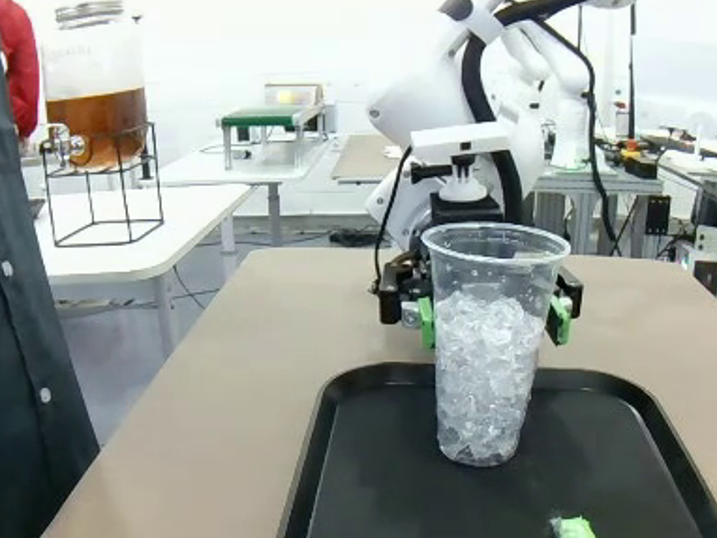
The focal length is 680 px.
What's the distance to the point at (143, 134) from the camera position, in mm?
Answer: ~1034mm.
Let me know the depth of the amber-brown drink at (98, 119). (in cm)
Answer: ~94.8cm.
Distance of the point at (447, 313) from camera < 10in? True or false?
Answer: False.
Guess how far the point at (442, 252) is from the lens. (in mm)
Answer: ~394mm.
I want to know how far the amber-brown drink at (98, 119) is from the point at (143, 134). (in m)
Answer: ~0.097m.
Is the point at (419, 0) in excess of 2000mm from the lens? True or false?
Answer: True.
